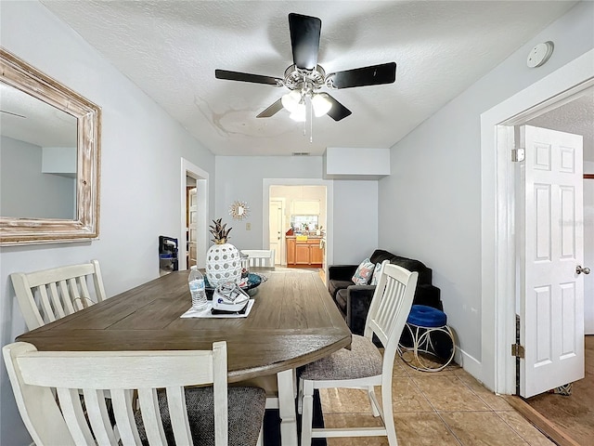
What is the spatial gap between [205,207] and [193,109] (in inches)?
68.7

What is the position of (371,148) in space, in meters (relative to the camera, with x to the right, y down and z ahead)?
(1.10, -1.10, 4.18)

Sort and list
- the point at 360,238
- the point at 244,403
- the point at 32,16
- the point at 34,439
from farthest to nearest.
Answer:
the point at 360,238
the point at 32,16
the point at 244,403
the point at 34,439

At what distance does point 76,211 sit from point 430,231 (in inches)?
118

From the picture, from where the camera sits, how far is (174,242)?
9.43 feet

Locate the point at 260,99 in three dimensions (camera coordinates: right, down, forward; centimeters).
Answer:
(-33, -109, 252)

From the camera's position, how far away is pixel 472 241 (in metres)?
2.25

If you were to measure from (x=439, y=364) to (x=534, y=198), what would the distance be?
1.54 metres

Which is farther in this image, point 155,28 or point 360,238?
point 360,238

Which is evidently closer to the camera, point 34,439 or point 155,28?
point 34,439

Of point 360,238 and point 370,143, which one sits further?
point 360,238

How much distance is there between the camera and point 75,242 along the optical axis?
5.44 feet

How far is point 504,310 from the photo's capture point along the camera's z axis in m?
1.96

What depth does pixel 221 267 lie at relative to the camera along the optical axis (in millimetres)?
1497

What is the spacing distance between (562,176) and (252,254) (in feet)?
8.71

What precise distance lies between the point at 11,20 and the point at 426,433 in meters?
2.98

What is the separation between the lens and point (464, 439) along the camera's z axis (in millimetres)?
1605

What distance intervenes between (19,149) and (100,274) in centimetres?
77

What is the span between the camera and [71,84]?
1618 mm

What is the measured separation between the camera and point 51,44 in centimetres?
148

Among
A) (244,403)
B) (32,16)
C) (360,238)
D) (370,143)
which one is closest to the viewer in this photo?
(244,403)

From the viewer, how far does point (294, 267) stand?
328 inches

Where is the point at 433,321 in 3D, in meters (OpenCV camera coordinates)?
(1.13, 0.82, 2.34)
